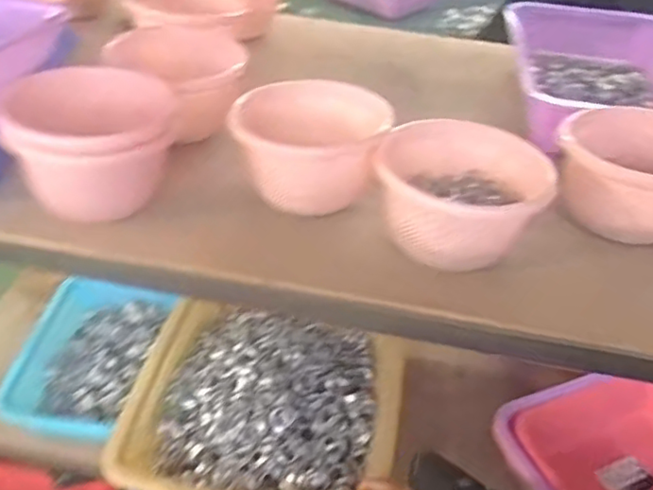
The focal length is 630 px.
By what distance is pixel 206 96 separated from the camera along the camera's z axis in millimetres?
657

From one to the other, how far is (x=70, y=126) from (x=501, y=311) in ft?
1.370

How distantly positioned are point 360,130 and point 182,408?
1.374 feet

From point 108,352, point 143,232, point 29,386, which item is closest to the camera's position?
point 143,232

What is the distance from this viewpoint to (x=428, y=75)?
878 millimetres

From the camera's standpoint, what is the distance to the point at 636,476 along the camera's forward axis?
0.822m

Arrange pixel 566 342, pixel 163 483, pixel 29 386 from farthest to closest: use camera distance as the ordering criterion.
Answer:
1. pixel 29 386
2. pixel 163 483
3. pixel 566 342

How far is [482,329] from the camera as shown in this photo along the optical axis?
52.4 cm

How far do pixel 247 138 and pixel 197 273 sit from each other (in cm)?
12.5

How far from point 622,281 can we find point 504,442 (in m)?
0.295

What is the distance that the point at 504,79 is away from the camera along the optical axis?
0.829m

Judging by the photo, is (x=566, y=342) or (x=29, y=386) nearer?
(x=566, y=342)

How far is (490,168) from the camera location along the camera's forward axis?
603 mm

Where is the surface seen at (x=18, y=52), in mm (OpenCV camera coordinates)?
(-325, -203, 646)

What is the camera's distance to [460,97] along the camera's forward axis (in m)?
0.853

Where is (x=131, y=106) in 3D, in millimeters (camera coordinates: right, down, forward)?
(-180, -128, 572)

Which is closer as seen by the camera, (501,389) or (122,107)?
(122,107)

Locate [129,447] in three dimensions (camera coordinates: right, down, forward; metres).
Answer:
(-0.222, 0.229, 0.698)

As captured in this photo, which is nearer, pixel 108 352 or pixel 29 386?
pixel 29 386

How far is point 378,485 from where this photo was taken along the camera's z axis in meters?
0.639

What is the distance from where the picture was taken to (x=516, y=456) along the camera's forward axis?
2.527 feet

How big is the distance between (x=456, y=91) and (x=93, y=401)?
64.3 cm

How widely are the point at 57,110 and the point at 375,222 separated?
311 millimetres
